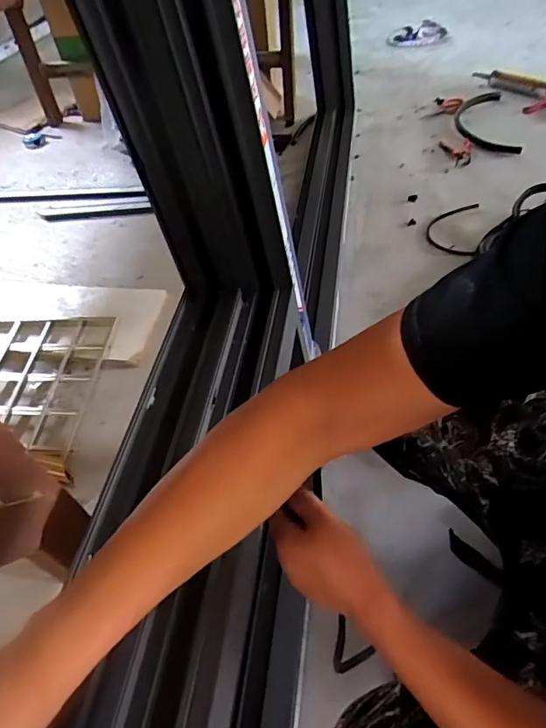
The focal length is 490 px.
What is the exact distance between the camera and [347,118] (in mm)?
1795

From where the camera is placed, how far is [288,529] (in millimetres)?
409

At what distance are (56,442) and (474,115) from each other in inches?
65.72

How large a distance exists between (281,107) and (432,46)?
2.780ft

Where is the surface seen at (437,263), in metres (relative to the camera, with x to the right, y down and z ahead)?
(0.412, -0.250, 1.231)

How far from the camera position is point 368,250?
1.289 m

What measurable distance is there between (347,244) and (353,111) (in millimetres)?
840

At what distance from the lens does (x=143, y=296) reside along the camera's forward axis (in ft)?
4.113

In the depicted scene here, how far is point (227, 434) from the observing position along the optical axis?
0.334 metres

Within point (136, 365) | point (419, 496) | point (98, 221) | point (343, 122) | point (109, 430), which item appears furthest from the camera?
point (343, 122)

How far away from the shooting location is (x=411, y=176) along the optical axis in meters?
1.530

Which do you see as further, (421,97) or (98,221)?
(421,97)

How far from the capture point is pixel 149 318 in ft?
3.850

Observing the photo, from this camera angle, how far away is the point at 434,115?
1.750m

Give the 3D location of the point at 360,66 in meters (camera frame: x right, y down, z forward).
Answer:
(0.378, -1.276, 2.118)

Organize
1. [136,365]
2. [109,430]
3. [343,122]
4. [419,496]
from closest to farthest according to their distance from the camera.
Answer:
[419,496] < [109,430] < [136,365] < [343,122]

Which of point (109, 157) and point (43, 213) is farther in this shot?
point (109, 157)

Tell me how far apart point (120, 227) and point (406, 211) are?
0.850 metres

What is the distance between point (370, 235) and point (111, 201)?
844 mm

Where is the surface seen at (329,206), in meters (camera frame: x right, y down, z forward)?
(0.163, -0.453, 1.423)

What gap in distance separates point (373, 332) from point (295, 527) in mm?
179

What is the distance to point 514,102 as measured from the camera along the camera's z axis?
1668 millimetres

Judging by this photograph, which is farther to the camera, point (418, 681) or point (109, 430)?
point (109, 430)
